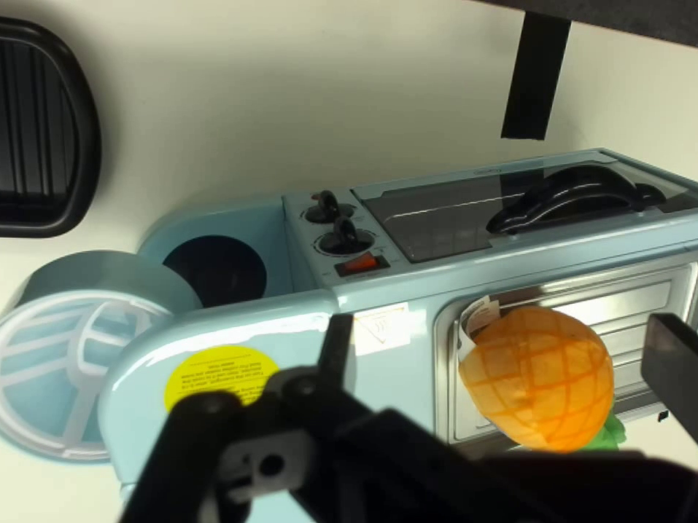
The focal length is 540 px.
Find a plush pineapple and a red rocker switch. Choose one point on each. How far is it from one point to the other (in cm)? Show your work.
Plush pineapple: pixel (542, 379), depth ≈ 30.3 cm
Red rocker switch: pixel (361, 263), depth ≈ 32.9 cm
Difference across the image ≈ 12.3 cm
Depth difference = 32.9 - 30.3 = 2.6 cm
Total distance = √(difference across the image² + depth difference²) = √(12.3² + 2.6²) = 12.6 cm
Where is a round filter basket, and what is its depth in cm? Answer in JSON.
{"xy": [79, 379], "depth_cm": 34.3}
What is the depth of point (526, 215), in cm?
35.9
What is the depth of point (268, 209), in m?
0.47
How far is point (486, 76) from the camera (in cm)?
48.9
